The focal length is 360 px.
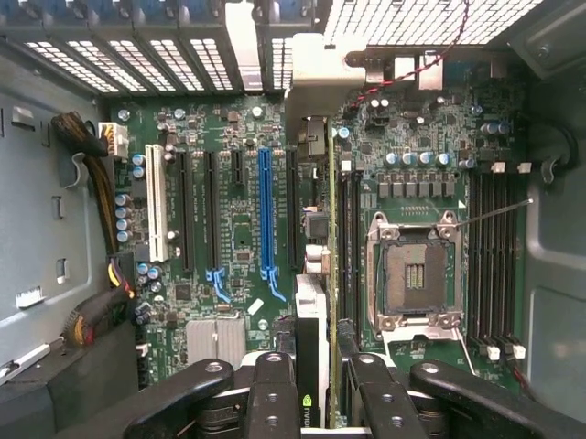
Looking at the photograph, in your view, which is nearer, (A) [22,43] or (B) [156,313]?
(A) [22,43]

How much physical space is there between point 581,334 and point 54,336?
13.16 inches

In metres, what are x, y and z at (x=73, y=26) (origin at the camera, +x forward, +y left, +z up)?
(0.162, 0.099, 0.090)

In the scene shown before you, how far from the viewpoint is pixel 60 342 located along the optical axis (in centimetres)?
20.8

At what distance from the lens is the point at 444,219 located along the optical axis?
0.284m

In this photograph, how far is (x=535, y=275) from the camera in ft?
0.919

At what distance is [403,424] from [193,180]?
23.6 centimetres

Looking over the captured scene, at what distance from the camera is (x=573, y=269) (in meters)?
0.246

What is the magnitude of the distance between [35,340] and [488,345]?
1.004 ft

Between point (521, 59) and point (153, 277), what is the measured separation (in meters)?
0.313

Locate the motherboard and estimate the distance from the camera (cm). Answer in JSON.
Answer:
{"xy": [240, 233], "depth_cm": 28.0}

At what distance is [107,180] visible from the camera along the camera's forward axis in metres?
0.258

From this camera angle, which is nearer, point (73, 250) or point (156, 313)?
point (73, 250)

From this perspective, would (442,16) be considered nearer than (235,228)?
Yes

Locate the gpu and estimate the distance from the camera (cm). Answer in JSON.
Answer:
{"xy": [311, 311], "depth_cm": 12.9}

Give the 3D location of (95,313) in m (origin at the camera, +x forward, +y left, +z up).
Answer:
(0.213, 0.117, -0.053)

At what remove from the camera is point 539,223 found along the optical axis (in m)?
0.278

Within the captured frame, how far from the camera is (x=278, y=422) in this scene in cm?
7.4

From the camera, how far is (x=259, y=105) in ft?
0.899
